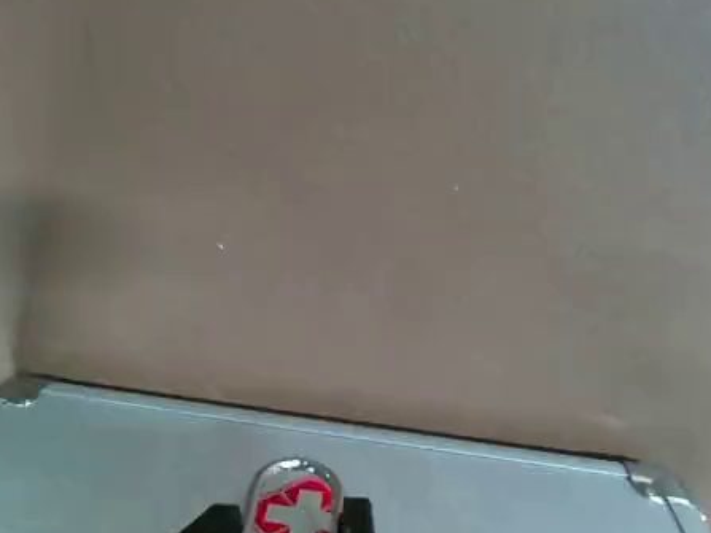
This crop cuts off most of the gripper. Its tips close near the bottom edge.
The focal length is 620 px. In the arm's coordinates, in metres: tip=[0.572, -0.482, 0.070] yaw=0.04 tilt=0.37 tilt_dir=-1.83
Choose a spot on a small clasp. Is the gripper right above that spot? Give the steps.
Small clasp: pixel (291, 521)
Spot straight below the gripper: (290, 521)
Gap right in the picture ≈ -0.001 m
Gap up in the picture ≈ -0.005 m
Picture right, in the arm's axes = (cos(yaw), sin(yaw)) = (cos(0.04), sin(0.04)) = (0.999, 0.040)
Picture up, in the arm's axes = (-sin(yaw), cos(yaw)) = (-0.040, 0.999)
Move = gap right * picture right + gap up * picture up = -0.001 * (0.999, 0.040) + (-0.005) * (-0.040, 0.999) = (-0.001, -0.005) m
Target = tip + move = (0.572, -0.482) + (-0.001, -0.005) = (0.571, -0.487) m
Length of the move = sqrt((-0.001)^2 + (-0.005)^2) = 0.005 m
Lined up (within 0.02 m)? 0.005 < 0.02, so yes
